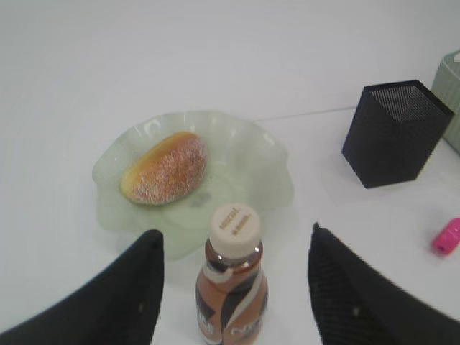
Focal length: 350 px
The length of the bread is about 10.7 cm.
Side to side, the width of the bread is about 6.4 cm.
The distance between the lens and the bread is 38.4 cm.
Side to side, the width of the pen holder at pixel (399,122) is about 9.8 cm.
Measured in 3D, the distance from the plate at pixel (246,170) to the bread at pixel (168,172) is 10.5 cm.
